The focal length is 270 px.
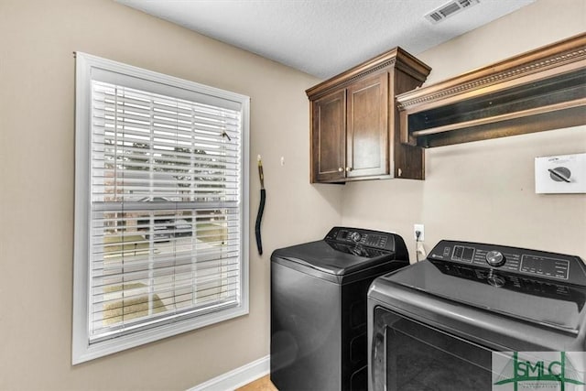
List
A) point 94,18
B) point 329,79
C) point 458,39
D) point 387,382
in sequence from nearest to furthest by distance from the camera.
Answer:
point 387,382 < point 94,18 < point 458,39 < point 329,79

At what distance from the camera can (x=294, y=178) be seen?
2.26 metres

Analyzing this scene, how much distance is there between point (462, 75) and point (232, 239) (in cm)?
171

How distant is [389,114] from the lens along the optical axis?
1.72 meters

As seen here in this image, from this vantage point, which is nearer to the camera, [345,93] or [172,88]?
[172,88]

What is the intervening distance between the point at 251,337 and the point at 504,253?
1.73 meters

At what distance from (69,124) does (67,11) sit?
58cm

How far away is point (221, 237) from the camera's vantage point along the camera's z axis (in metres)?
1.89

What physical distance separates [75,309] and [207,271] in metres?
0.70

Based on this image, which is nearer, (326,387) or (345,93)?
(326,387)

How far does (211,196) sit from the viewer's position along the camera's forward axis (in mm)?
1838

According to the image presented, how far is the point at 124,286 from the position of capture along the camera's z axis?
60.6 inches

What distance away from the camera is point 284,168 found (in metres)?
2.19

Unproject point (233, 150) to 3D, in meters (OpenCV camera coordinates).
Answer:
(-0.42, -0.32, 1.93)

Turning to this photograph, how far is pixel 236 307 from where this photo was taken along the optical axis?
193 centimetres

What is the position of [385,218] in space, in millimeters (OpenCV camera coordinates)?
(744, 185, 2178)

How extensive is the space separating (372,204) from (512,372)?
59.6 inches

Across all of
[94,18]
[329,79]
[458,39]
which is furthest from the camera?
[329,79]

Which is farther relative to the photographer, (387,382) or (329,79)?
(329,79)

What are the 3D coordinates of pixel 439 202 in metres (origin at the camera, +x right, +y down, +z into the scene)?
(1.00, 0.05, 1.85)

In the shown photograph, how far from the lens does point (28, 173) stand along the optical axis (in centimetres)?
129

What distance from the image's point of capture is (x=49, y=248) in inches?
52.8

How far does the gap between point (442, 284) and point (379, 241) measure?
31.4 inches
